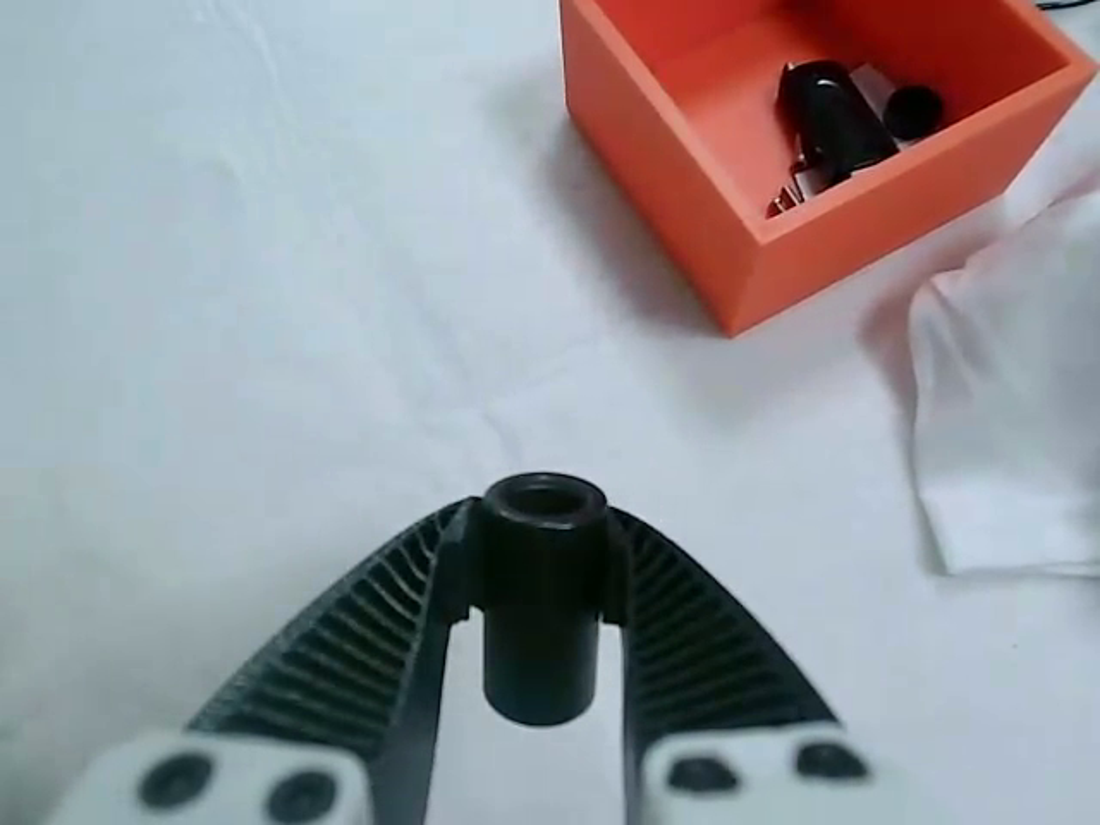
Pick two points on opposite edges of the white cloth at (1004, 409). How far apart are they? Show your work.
Actual span: about 8.3 cm
Edge pixels: (1004, 238), (1004, 571)
Span in pixels = 571 - 238 = 333 px
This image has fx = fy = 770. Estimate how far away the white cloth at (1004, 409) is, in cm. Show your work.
Distance = focal length * actual span / span in pixels = 770 * 8.3 / 333 = 19.2 cm
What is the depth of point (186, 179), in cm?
25.6
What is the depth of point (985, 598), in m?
0.19
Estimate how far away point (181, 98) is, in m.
0.27
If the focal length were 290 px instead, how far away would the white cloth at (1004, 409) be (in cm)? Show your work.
Distance = focal length * actual span / span in pixels = 290 * 8.3 / 333 = 7.2 cm
